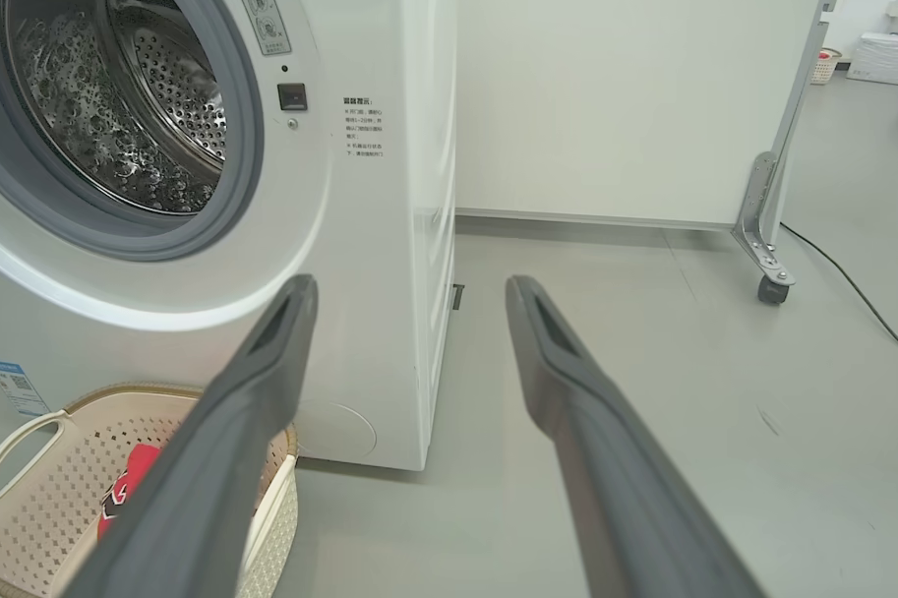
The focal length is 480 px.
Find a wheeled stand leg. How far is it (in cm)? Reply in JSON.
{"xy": [748, 229], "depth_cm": 92.2}
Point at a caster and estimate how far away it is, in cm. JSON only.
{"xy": [774, 291], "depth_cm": 81.7}
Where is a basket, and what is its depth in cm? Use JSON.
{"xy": [23, 527], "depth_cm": 45.8}
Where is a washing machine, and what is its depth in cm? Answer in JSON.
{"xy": [27, 109], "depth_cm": 50.0}
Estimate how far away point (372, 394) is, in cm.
50.1
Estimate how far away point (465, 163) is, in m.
0.986
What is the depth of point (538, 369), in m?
0.088
